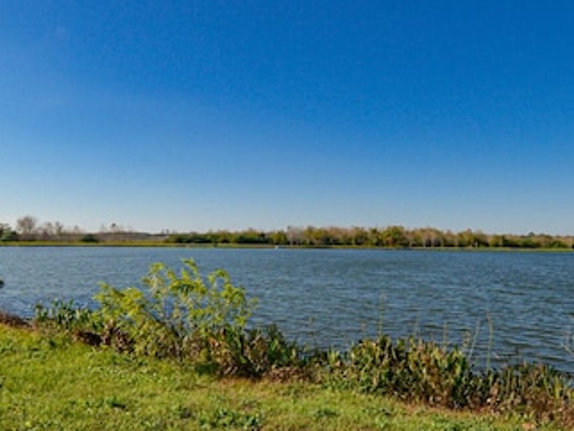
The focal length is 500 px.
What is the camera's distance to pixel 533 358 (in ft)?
47.4

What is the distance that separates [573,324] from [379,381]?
46.3 ft

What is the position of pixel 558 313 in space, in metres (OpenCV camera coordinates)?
(12.87, 4.74, 22.70)

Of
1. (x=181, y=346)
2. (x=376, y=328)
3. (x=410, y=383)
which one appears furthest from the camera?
(x=376, y=328)

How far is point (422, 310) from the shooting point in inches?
919

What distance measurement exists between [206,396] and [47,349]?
17.2 ft

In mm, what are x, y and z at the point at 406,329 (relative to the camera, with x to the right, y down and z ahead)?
(4531, 4378, 18188)

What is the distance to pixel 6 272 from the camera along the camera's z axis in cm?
4591

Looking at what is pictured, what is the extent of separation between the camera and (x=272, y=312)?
22.1m

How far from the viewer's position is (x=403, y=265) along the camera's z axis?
59402mm

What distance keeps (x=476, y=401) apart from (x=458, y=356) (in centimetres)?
97

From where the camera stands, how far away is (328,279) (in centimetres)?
3816

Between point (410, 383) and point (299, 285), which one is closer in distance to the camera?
point (410, 383)

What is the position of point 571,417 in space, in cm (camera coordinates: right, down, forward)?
(489, 349, 806)

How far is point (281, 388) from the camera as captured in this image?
31.3 ft

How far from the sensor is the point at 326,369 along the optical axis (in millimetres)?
10632

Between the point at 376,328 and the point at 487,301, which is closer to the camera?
the point at 376,328

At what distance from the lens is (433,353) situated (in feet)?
32.5

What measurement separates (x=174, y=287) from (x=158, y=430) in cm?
493

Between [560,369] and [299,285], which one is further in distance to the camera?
[299,285]

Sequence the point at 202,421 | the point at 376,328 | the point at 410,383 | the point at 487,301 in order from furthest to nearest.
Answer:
the point at 487,301 → the point at 376,328 → the point at 410,383 → the point at 202,421

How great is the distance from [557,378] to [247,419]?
622cm

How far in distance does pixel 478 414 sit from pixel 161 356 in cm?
711
